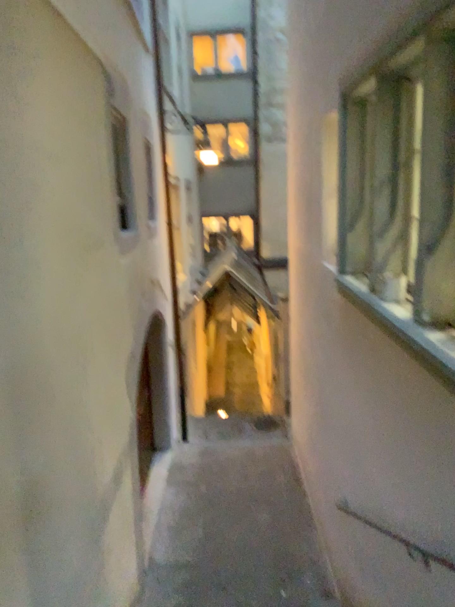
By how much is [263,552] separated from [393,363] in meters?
3.18

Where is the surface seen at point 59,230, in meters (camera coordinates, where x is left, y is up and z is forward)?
(0.82, 0.33, 2.44)

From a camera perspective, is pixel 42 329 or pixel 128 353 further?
pixel 128 353

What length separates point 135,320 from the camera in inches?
182

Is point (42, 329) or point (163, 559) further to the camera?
point (163, 559)

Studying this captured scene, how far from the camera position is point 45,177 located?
2.26 m

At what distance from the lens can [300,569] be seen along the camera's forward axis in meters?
4.46

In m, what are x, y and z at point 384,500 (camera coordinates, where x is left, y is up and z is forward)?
(-0.83, -1.07, 2.62)

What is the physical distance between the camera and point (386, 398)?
8.32 ft

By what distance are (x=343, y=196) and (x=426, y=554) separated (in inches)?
91.5

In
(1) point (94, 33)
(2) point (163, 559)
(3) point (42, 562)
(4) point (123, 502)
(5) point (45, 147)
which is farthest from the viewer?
(2) point (163, 559)

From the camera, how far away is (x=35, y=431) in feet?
6.70

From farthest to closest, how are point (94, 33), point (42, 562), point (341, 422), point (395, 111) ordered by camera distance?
point (341, 422), point (94, 33), point (395, 111), point (42, 562)

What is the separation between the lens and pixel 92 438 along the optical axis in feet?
9.63

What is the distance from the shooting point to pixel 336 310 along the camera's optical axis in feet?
11.8

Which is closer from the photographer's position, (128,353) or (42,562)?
(42,562)

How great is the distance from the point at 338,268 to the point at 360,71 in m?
1.32

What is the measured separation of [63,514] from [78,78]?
7.78 ft

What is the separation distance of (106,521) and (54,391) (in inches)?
58.3

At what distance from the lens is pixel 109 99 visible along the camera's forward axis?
388cm

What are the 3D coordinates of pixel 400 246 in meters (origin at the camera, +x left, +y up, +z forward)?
(-0.84, 0.24, 2.40)

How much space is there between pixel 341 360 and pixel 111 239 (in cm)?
189

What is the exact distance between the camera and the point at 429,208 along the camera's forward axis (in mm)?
2111
